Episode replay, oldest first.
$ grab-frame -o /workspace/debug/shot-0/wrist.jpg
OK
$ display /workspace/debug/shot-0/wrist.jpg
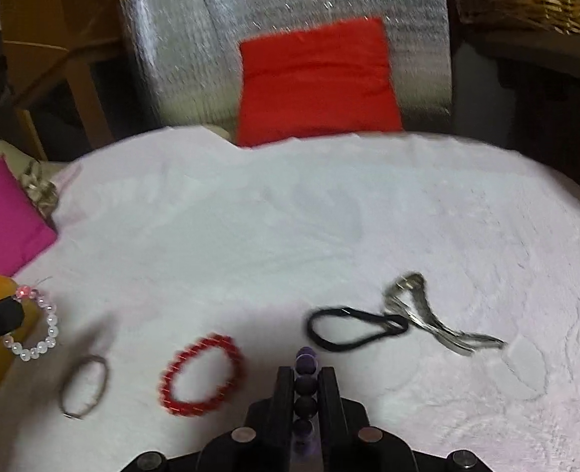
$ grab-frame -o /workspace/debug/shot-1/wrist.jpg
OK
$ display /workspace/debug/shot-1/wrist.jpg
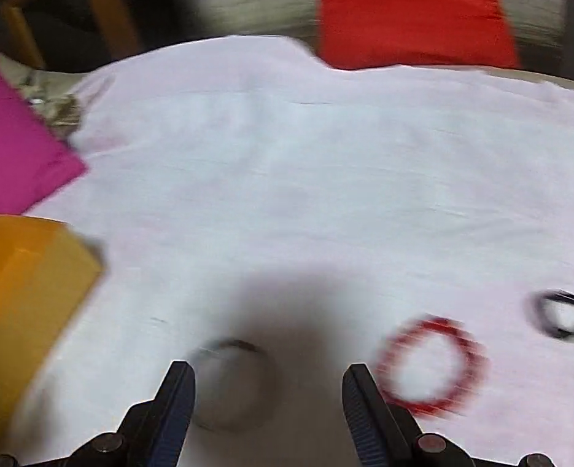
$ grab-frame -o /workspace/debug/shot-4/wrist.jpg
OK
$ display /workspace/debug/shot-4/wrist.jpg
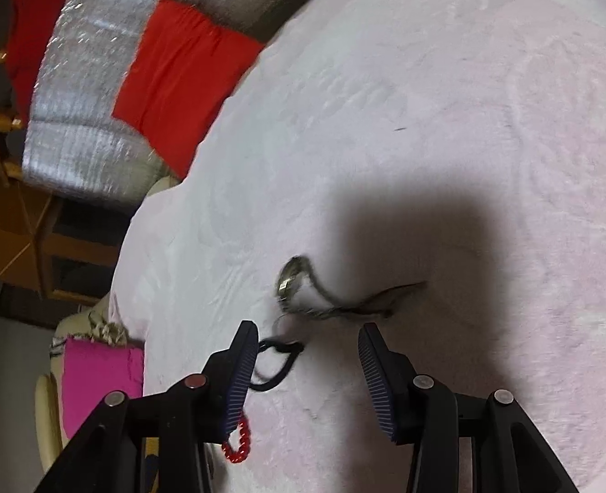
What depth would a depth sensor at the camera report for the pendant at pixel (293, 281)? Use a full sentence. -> From the lens, the pendant at pixel (293, 281) is about 18.7 cm away.
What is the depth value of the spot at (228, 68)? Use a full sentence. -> The image puts the spot at (228, 68) at a depth of 52.0 cm.
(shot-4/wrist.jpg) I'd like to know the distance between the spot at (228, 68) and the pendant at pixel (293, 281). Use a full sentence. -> The spot at (228, 68) and the pendant at pixel (293, 281) sit about 56.1 cm from each other.
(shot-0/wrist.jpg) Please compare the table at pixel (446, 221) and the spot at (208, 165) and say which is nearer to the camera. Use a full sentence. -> In the comparison between the table at pixel (446, 221) and the spot at (208, 165), the closer to the camera is the table at pixel (446, 221).
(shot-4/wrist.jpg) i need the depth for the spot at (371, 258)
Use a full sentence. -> From the lens, the spot at (371, 258) is about 14.9 cm away.
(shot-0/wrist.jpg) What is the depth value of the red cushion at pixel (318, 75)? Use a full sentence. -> Measured from the camera, the red cushion at pixel (318, 75) is 69.4 cm away.
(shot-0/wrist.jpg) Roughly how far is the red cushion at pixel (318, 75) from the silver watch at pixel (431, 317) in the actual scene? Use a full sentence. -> The actual distance between the red cushion at pixel (318, 75) and the silver watch at pixel (431, 317) is close to 68.1 cm.
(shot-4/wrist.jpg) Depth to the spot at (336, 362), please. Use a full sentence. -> Judging by eye, the spot at (336, 362) is 14.9 cm from the camera.
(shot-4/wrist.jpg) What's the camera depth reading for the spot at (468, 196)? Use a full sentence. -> The depth of the spot at (468, 196) is 11.2 cm.
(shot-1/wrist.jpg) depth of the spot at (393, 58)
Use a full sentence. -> The range from the camera to the spot at (393, 58) is 62.6 cm.
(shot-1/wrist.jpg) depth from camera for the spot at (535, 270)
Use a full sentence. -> The image puts the spot at (535, 270) at a depth of 21.6 cm.
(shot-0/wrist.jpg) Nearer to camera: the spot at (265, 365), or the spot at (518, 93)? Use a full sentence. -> Measured from the camera, the closer of the spot at (265, 365) and the spot at (518, 93) is the spot at (265, 365).
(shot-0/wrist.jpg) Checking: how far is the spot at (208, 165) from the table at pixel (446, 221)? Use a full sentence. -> A straight line from the spot at (208, 165) to the table at pixel (446, 221) would be 41.7 cm long.
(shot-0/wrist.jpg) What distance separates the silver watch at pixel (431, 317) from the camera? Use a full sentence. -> The range from the camera to the silver watch at pixel (431, 317) is 19.1 cm.
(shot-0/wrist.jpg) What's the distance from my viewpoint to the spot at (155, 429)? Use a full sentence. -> Looking through the camera, the spot at (155, 429) is about 15.5 cm away.
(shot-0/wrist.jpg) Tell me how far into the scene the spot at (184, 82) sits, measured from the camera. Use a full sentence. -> The spot at (184, 82) has a depth from the camera of 90.9 cm.
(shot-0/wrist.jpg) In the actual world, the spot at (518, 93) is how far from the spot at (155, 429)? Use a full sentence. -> Measured point to point, the spot at (518, 93) and the spot at (155, 429) are 112.0 cm apart.
